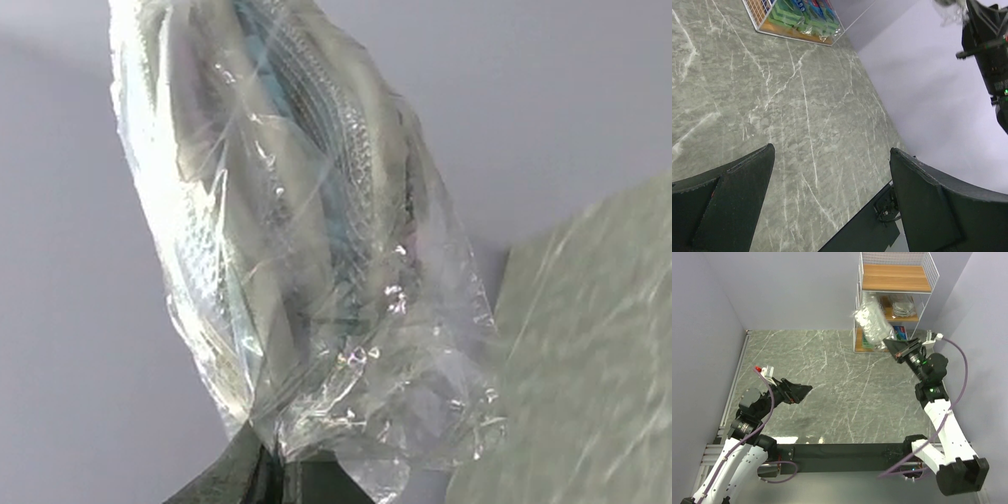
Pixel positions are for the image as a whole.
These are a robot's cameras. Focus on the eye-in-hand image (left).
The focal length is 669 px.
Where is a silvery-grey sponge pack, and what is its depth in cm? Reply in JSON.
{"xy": [280, 204], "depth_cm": 12.6}
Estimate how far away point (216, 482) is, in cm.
9.6
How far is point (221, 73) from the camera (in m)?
0.130
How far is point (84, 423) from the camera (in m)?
0.854
